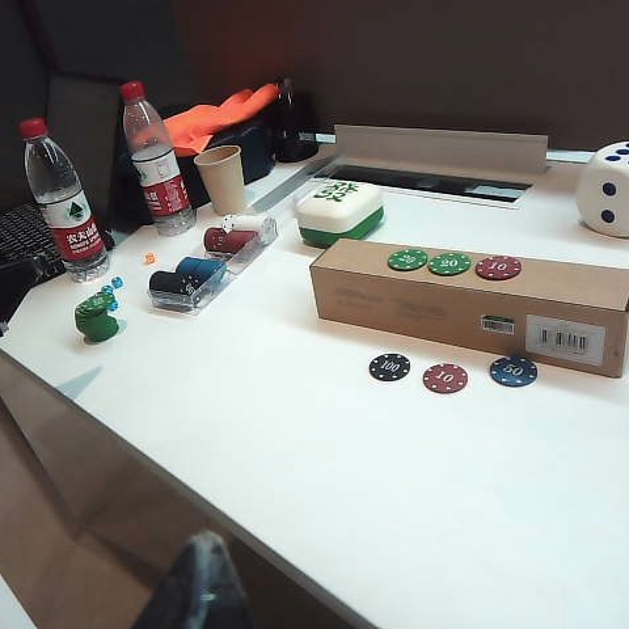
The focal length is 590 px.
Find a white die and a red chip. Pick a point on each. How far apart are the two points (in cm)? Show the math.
White die: pixel (624, 190), depth ≈ 63.1 cm
Red chip: pixel (443, 379), depth ≈ 53.7 cm
Offset across the image ≈ 28.9 cm
Depth offset = 63.1 - 53.7 = 9.4 cm
Straight-line distance = √(offset across the image² + depth offset²) = √(28.9² + 9.4²) = 30.4 cm
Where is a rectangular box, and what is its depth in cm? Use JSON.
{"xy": [562, 313], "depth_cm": 49.2}
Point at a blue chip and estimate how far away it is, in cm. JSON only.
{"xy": [513, 370], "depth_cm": 52.7}
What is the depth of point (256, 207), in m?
0.96
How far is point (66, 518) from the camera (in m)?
1.51
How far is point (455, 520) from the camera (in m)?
0.42
